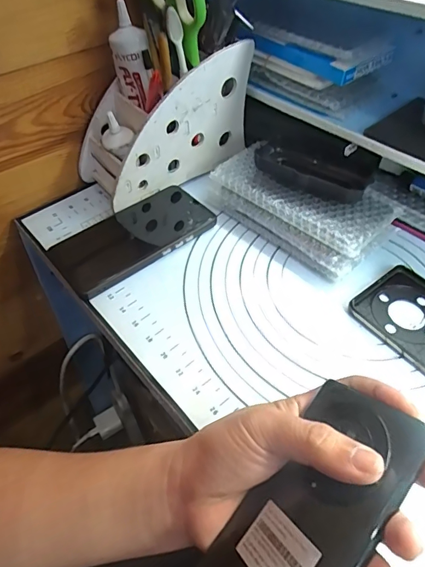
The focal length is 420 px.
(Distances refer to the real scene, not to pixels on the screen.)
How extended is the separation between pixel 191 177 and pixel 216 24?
0.165 meters

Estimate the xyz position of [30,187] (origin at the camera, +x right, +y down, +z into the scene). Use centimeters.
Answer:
(-19.6, -10.3, 43.4)

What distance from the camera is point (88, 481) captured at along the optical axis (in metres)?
0.285

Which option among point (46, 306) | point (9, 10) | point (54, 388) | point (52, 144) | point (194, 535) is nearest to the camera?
point (194, 535)

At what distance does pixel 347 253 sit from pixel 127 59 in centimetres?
26.9

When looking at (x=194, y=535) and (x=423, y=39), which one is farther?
(x=423, y=39)

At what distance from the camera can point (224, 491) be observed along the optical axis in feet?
0.806

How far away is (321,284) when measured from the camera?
0.397 meters

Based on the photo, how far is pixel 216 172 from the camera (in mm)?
437

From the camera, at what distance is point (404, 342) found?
1.174 feet

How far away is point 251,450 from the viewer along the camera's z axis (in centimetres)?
24.1

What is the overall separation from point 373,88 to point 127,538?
1.483 ft

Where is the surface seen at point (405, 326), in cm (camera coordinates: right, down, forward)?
(16.0, 3.4, 36.9)

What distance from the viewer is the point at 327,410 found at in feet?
0.844

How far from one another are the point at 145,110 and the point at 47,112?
3.85 inches

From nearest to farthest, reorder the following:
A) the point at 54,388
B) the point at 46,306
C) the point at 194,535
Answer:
the point at 194,535 < the point at 46,306 < the point at 54,388

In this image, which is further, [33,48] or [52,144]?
[52,144]

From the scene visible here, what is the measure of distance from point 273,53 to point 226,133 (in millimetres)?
97

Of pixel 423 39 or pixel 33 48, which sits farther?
pixel 423 39

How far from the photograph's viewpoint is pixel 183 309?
375 mm

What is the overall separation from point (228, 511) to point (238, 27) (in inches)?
15.98

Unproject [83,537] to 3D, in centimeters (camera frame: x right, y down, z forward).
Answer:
(-8.1, 15.6, 27.5)

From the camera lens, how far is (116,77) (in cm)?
40.9
